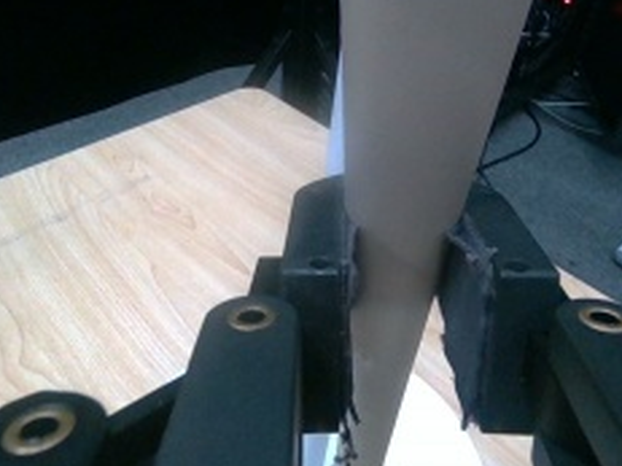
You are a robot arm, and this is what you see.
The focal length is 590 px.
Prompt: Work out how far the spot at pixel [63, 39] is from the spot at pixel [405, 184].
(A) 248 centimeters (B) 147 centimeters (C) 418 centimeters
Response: (B) 147 centimeters

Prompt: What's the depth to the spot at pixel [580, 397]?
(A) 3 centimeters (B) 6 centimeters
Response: (B) 6 centimeters

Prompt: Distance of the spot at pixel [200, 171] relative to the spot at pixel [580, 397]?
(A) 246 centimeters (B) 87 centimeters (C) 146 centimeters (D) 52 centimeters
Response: (D) 52 centimeters

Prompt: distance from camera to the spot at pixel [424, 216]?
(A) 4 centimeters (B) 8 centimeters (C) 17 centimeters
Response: (B) 8 centimeters

